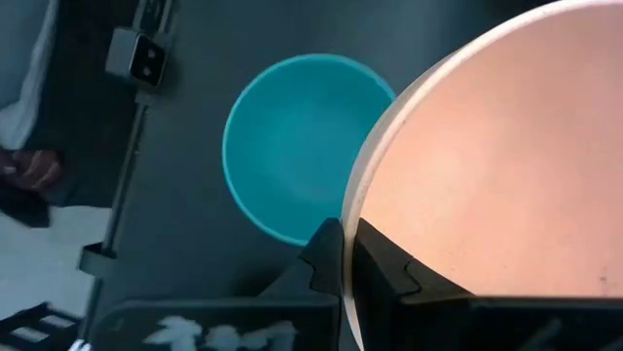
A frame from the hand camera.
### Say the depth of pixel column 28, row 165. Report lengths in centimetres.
54.2 cm, roughly.

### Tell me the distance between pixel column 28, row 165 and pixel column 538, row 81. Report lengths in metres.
It comes to 0.720 m.

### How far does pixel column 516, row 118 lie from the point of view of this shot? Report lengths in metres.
0.131 m from the camera.

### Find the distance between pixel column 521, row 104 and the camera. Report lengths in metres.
I'd estimate 0.128 m.

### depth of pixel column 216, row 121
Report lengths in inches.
Its depth is about 12.7 in.

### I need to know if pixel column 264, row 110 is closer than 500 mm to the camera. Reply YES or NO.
YES.

